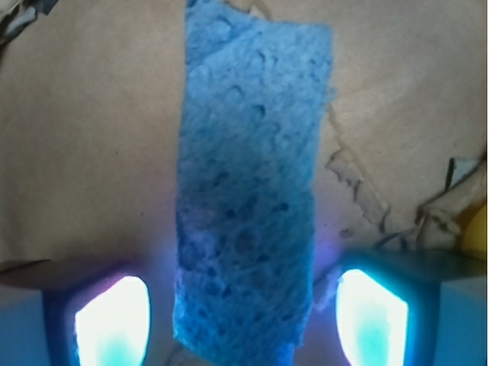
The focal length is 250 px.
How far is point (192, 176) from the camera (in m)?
0.063
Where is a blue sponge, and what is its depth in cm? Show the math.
Pixel: (256, 93)
Endpoints: (177, 180), (310, 188)
Size in pixels = sqrt((310 - 177)^2 + (188 - 180)^2) = 133 px
True size ≈ 3.3 cm
Distance from the camera = focal length * true size / size in pixels = 250 * 3.3 / 133 = 6.2 cm
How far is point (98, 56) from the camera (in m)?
0.061
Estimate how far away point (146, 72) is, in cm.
6.1
